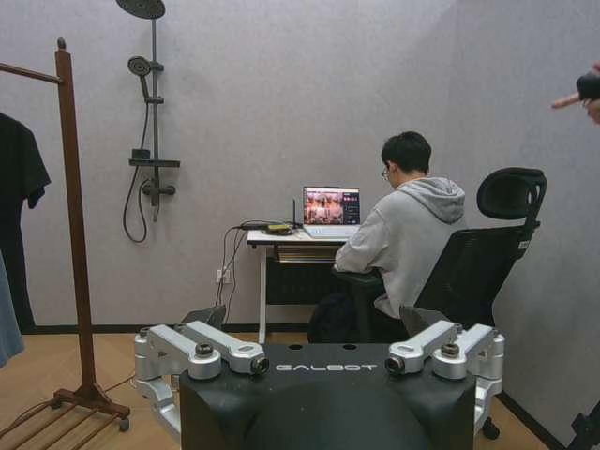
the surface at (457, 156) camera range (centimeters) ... 221
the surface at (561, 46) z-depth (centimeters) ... 146
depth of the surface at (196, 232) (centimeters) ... 232
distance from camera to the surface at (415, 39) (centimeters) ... 225
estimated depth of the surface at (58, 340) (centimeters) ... 226
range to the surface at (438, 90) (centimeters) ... 231
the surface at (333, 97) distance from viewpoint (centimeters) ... 226
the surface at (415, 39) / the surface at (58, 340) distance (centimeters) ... 289
